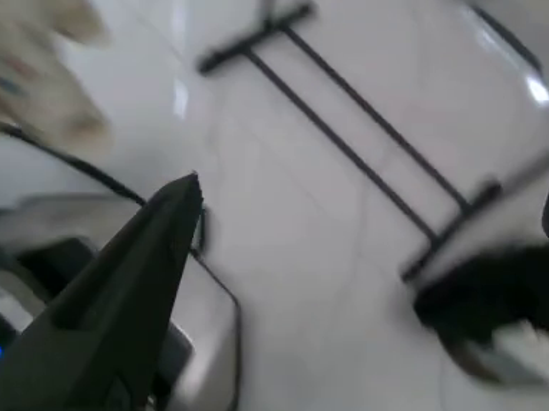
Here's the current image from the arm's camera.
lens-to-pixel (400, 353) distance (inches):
40
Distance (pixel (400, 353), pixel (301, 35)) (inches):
35
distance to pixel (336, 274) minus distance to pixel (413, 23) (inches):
-13
